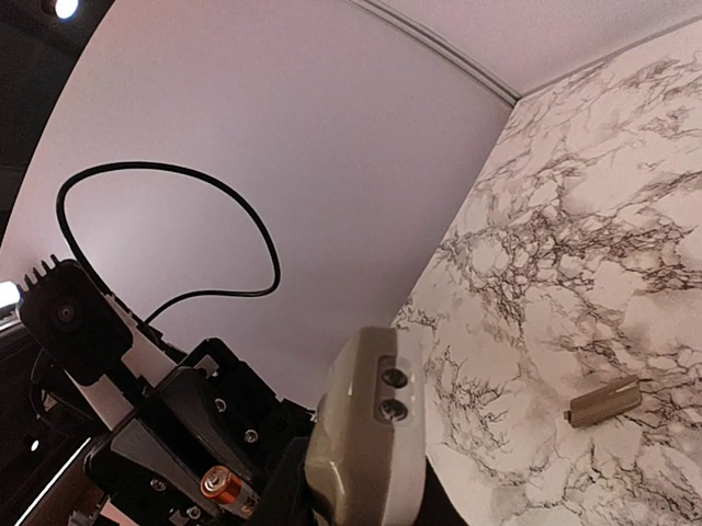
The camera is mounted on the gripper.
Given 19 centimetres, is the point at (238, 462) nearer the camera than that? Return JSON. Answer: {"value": true}
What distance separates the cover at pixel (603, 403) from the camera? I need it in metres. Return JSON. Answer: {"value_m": 0.205}
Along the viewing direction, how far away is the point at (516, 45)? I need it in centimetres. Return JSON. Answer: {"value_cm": 56.7}
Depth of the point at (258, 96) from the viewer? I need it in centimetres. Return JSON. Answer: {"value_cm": 70.9}
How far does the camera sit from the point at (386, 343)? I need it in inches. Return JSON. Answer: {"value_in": 3.1}
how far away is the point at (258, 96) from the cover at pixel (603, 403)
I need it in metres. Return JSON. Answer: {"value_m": 0.751}
